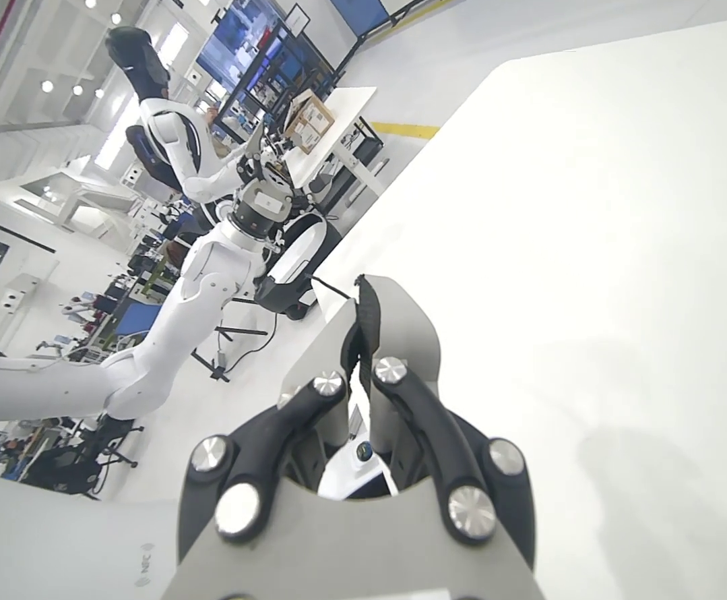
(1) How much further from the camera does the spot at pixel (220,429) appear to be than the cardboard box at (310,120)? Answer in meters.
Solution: 0.72
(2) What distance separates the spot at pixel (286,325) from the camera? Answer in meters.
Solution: 2.25
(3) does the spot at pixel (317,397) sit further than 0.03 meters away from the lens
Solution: yes
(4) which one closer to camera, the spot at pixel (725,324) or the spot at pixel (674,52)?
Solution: spot at pixel (725,324)
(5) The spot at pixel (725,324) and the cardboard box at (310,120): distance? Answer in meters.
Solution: 1.70
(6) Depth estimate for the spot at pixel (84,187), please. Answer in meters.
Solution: 4.67
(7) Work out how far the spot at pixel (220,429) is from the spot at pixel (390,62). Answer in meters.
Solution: 3.95
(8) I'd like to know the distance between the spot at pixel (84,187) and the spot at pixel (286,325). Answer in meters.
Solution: 4.86
